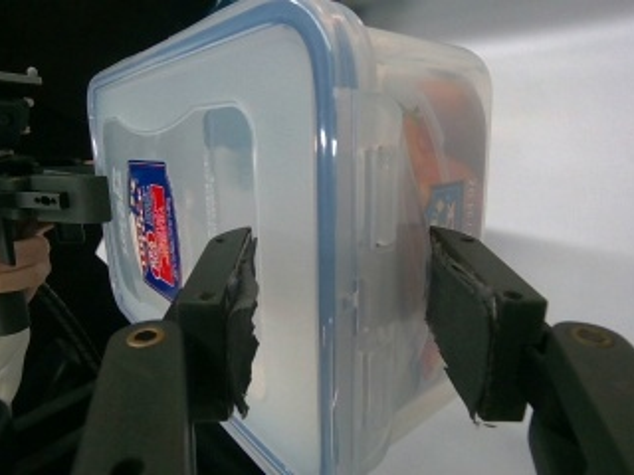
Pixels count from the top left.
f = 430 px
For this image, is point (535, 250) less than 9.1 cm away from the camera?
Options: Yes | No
No

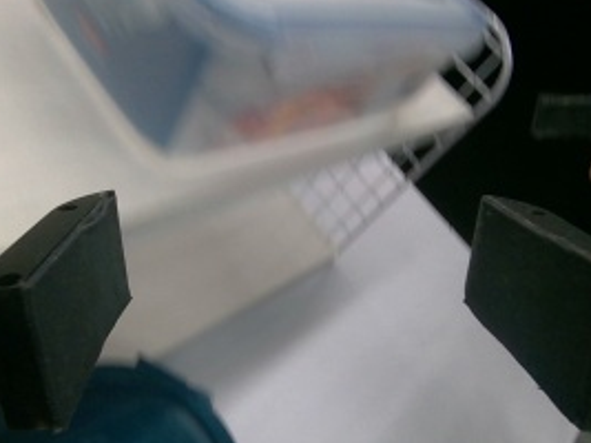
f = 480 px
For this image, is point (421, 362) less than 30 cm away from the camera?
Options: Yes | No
No

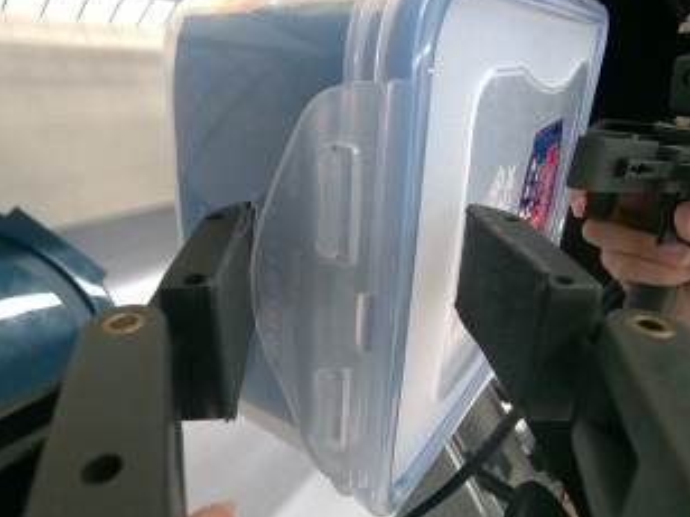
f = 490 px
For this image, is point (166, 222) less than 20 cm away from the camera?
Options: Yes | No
No

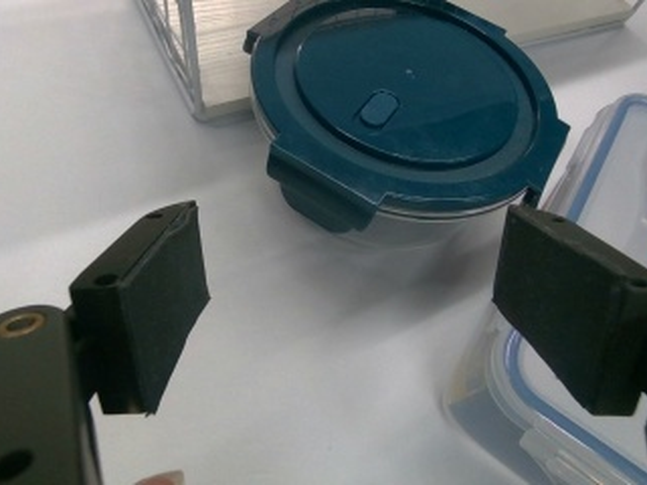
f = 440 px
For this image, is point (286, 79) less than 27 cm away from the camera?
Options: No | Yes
Yes

